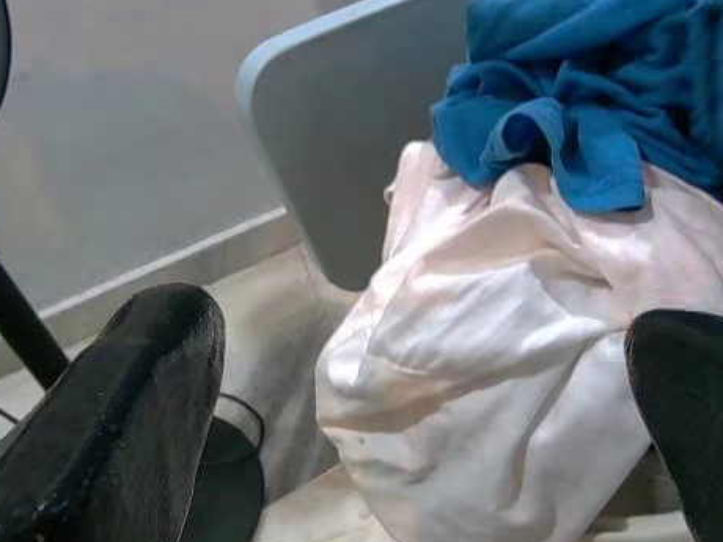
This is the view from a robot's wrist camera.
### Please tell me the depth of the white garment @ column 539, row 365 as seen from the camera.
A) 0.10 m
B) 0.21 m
B)

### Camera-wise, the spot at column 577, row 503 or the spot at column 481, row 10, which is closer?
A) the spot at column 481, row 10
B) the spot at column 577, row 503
B)

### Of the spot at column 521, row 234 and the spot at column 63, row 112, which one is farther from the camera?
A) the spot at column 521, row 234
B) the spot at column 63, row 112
B)

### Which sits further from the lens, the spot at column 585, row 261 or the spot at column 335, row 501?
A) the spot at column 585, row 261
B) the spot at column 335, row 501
B)

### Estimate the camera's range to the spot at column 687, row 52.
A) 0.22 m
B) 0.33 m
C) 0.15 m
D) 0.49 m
A)

